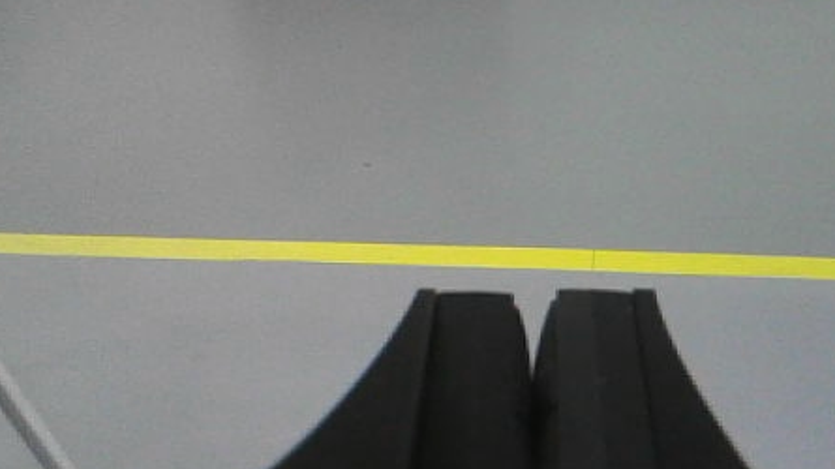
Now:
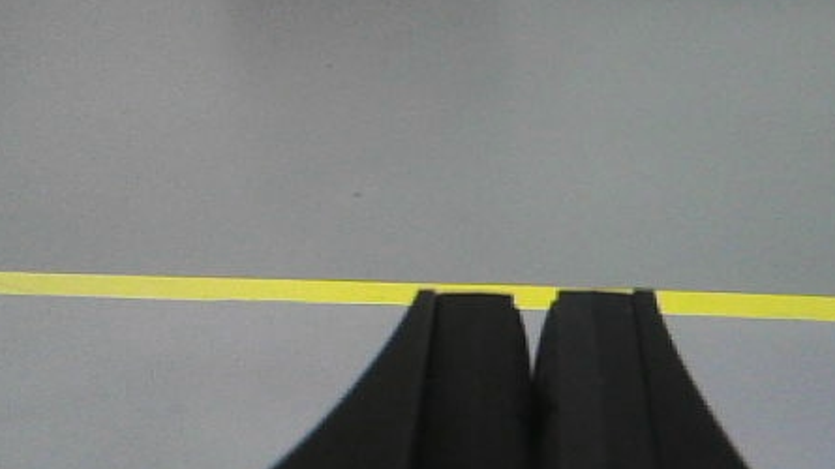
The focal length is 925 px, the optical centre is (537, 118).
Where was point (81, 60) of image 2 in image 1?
[100, 41]
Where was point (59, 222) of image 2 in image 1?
[83, 190]
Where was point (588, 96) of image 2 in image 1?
[588, 75]
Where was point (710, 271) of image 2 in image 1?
[703, 234]
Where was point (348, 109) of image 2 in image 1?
[357, 87]
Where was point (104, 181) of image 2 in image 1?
[124, 152]
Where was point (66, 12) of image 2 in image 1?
out of view
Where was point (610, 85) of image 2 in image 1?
[610, 64]
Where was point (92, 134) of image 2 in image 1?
[112, 109]
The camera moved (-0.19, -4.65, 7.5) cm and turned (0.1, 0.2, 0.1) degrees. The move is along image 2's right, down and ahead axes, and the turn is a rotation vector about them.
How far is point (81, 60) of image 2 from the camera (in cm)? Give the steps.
In image 1: (100, 41)
Lens distortion: small
Without the rotation = (100, 41) rotated by (-0.1, -0.2, -0.1) degrees = (96, 43)
Shift in y = 43 - 60 = -17 px
Pixels from centre = 43 - 118 = -75 px
Depth = (focal length · move down - pixels from centre · move ahead) / shift = (925 · (-4.65) - (-75) · 7.5) / (-17) = (-4301.25 - (-562.5)) / (-17) = -3738.75 / (-17) = 219.9 cm
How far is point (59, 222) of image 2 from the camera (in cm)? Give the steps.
In image 1: (83, 190)
Lens distortion: small
Without the rotation = (83, 190) rotated by (-0.1, -0.2, -0.1) degrees = (79, 193)
Shift in y = 193 - 222 = -29 px
Pixels from centre = 193 - 118 = 75 px
Depth = (focal length · move down - pixels from centre · move ahead) / shift = (925 · (-4.65) - 75 · 7.5) / (-29) = (-4301.25 - 562.5) / (-29) = -4863.75 / (-29) = 167.7 cm
